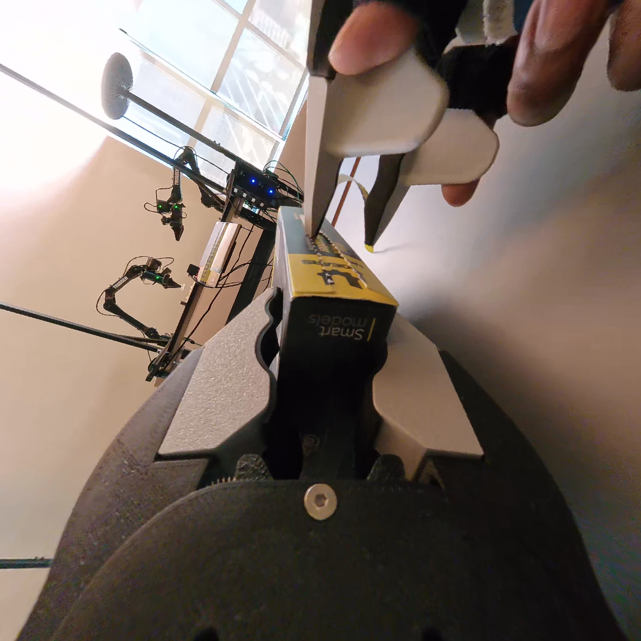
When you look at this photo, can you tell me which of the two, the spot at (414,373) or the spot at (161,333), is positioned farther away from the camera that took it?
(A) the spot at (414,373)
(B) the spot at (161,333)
B
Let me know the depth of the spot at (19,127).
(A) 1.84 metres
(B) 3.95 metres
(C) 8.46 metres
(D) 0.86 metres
A
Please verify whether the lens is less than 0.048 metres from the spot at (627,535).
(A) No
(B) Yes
A
